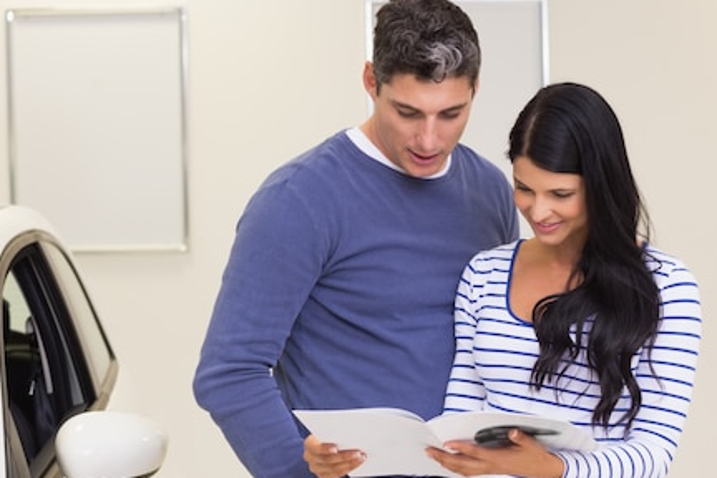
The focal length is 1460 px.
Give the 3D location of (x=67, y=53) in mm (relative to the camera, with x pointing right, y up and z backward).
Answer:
(-1045, 664, -5222)

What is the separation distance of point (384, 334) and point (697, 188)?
11.0 feet

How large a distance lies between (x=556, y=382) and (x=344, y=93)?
10.7 feet

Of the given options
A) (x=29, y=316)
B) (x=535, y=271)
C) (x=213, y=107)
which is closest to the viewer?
(x=535, y=271)

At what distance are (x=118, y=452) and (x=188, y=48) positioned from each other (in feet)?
10.9

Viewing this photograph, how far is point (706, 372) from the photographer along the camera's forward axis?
540cm

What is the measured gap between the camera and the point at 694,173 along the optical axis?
17.5 ft

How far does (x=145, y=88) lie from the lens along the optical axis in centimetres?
522

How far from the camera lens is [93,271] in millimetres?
5279

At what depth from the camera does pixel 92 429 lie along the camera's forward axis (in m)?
2.10

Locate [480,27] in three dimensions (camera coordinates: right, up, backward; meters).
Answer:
(0.44, 0.76, -5.30)

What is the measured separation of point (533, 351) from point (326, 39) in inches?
130

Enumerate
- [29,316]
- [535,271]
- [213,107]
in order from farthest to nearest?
[213,107], [29,316], [535,271]

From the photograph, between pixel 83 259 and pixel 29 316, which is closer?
pixel 29 316

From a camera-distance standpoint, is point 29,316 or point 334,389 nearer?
point 334,389

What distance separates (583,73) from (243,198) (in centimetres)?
131

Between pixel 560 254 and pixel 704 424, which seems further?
pixel 704 424

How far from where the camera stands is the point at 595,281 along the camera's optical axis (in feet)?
6.92

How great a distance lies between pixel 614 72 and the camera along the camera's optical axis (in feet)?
17.5

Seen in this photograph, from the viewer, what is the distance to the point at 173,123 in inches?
206

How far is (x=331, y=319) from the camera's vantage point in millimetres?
2251

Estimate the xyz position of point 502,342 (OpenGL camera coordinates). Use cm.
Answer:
(21, -15, -213)

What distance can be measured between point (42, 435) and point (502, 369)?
0.87 metres
